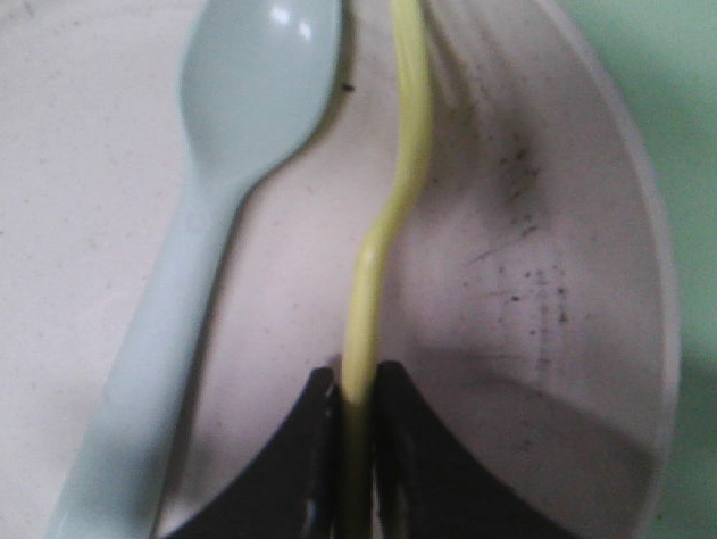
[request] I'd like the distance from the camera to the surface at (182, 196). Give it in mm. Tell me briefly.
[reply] The depth is 122 millimetres.
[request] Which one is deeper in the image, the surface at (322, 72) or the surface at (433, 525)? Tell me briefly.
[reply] It would be the surface at (322, 72).
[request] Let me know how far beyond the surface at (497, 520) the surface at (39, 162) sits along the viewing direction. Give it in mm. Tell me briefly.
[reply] 59 millimetres more distance.
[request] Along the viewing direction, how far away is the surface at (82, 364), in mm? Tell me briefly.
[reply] Estimated at 124 millimetres.
